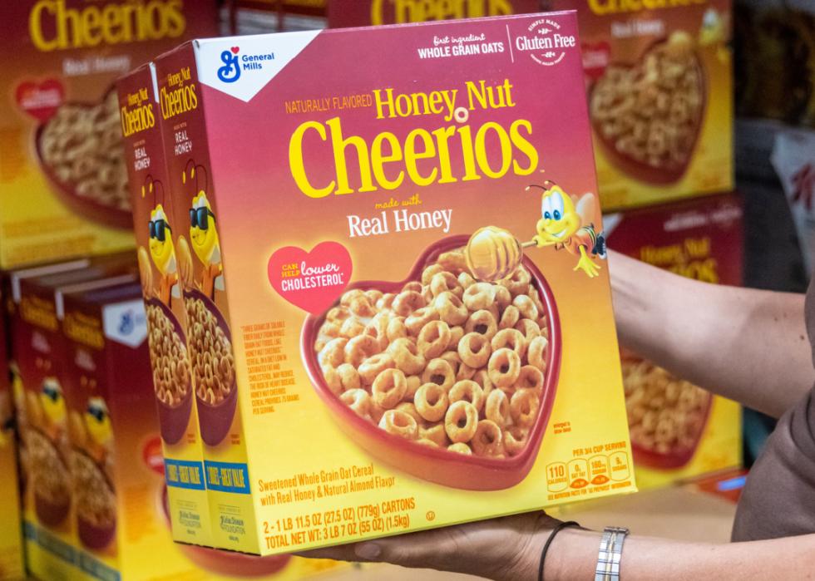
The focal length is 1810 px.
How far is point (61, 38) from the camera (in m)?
1.605
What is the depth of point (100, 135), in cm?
164.5
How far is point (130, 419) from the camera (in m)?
1.525
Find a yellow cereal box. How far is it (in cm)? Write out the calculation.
Location: (391, 278)
Edge pixels: (358, 29), (424, 528)
Size in the image = sqrt((424 - 358)^2 + (528 - 29)^2) = 503 px
True size: about 30.5 cm
Distance = focal length * true size / size in the image = 1810 * 30.5 / 503 = 109.8 cm
